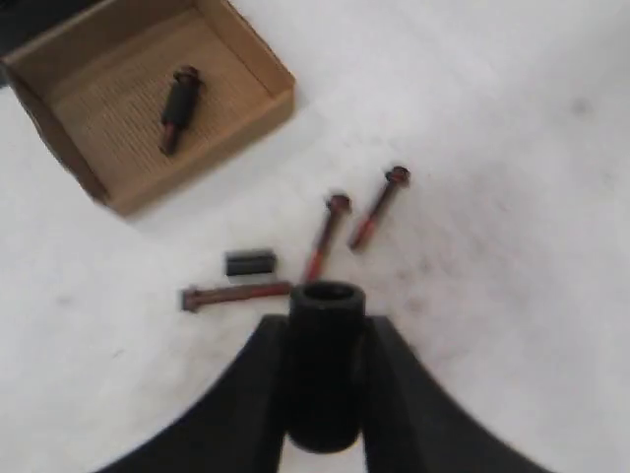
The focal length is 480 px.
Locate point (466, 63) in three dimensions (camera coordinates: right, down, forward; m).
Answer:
(0.132, -0.134, 0.430)

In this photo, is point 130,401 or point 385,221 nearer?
point 130,401

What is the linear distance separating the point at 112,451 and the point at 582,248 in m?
0.361

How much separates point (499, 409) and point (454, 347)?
0.160 ft

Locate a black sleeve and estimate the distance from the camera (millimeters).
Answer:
(325, 366), 102 millimeters

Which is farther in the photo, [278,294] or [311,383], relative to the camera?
[278,294]

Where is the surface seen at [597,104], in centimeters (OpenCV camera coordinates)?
(24.3, -9.6, 42.6)

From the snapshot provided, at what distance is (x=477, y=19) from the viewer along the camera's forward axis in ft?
1.463

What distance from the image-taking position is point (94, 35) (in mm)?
394

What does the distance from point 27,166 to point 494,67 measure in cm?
38.8

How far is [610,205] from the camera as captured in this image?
39.6 cm

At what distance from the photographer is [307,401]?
0.104 metres

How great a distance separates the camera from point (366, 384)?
0.338 feet

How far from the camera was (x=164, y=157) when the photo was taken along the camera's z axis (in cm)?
36.0

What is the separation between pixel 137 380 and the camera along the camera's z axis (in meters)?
0.316

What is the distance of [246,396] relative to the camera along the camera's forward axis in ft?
0.263

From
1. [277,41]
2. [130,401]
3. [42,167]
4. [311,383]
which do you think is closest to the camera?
[311,383]

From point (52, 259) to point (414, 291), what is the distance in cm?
25.7
